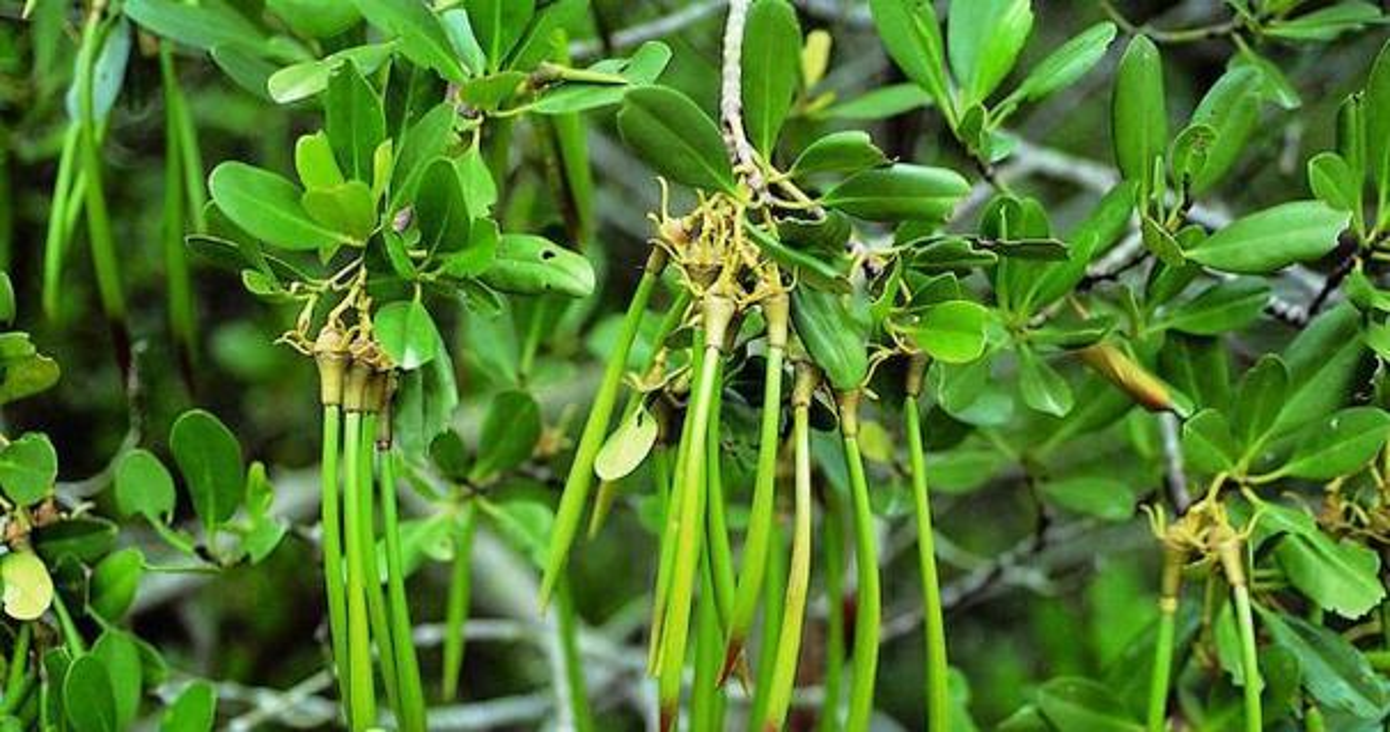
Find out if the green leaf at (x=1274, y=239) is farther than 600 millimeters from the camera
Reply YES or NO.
YES.
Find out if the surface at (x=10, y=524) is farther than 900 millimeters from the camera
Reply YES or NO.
YES.
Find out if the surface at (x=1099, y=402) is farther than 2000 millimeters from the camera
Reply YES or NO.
NO.
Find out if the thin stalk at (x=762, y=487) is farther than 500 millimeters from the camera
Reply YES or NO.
YES.
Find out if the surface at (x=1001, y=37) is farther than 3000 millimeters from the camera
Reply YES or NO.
NO.
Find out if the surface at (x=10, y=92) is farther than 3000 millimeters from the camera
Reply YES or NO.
NO.
